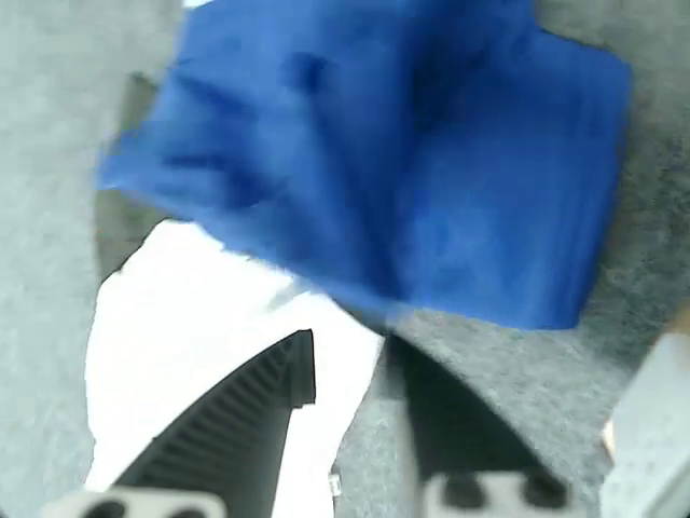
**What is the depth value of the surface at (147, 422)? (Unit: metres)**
That's 0.296 metres.

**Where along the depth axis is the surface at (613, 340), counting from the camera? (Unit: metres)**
The surface at (613, 340) sits about 0.200 metres away.

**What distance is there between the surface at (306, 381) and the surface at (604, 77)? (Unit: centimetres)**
Approximately 15.7 centimetres.

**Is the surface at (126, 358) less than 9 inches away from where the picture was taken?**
No

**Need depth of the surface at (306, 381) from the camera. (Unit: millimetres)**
About 122 millimetres from the camera.

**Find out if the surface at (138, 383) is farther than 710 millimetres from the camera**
No

